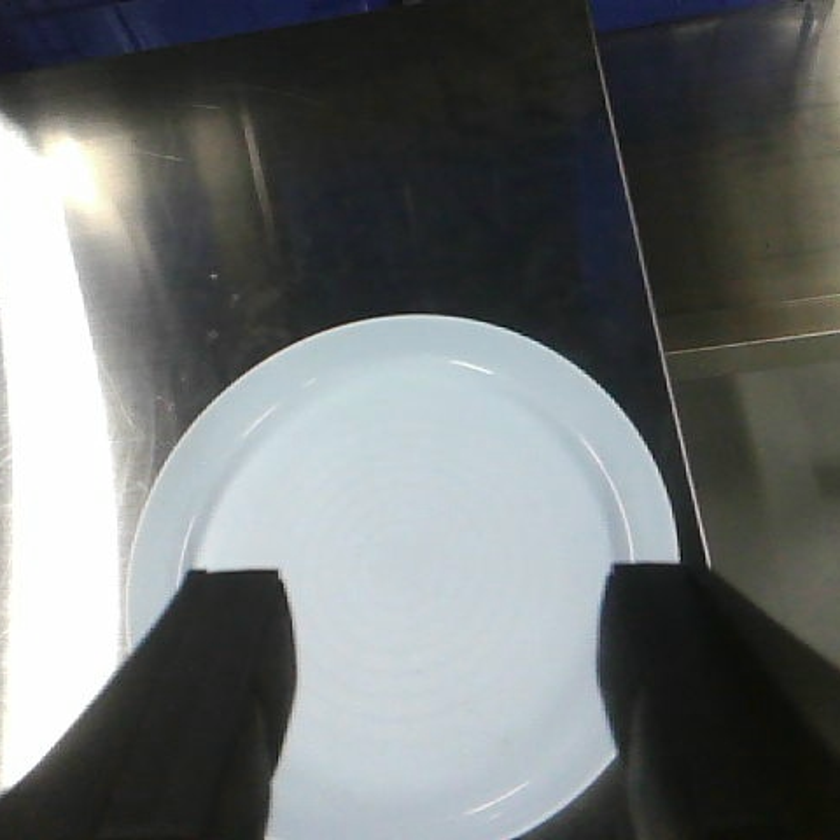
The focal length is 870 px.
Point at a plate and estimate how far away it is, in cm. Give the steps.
Location: (443, 489)
Edge pixels: (265, 362), (567, 800)
Span in pixels = sqrt((567 - 265)^2 + (800 - 362)^2) = 532 px
Actual span: about 18.3 cm
Distance from the camera = focal length * actual span / span in pixels = 870 * 18.3 / 532 = 29.9 cm
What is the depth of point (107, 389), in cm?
36.5
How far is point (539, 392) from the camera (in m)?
0.321
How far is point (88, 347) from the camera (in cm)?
37.7
